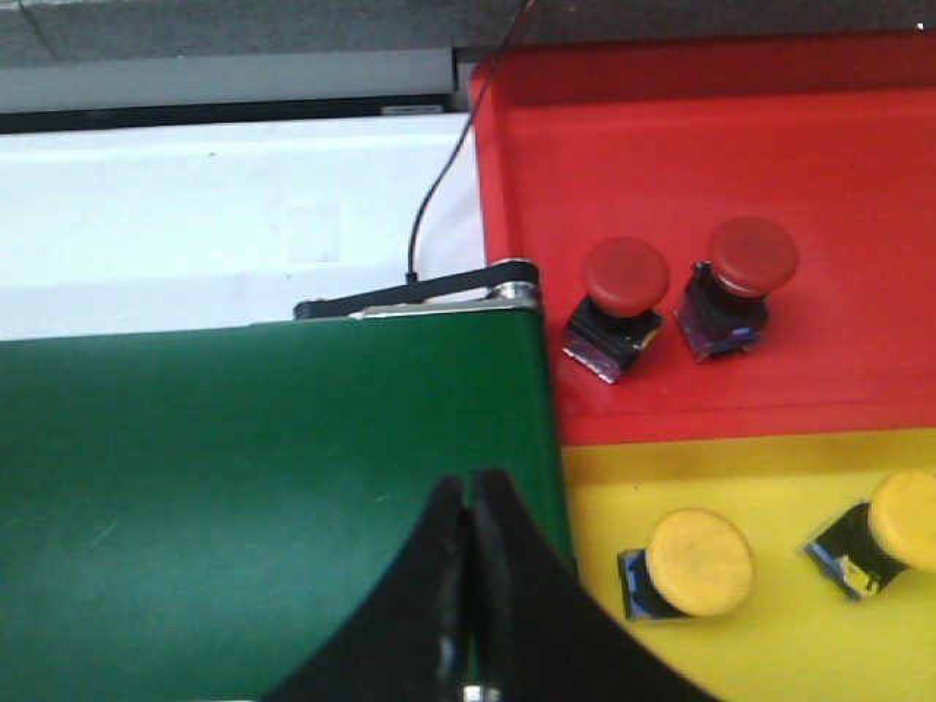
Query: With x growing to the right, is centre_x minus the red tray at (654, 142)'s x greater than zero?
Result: no
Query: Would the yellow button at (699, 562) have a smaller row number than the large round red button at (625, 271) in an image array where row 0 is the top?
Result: no
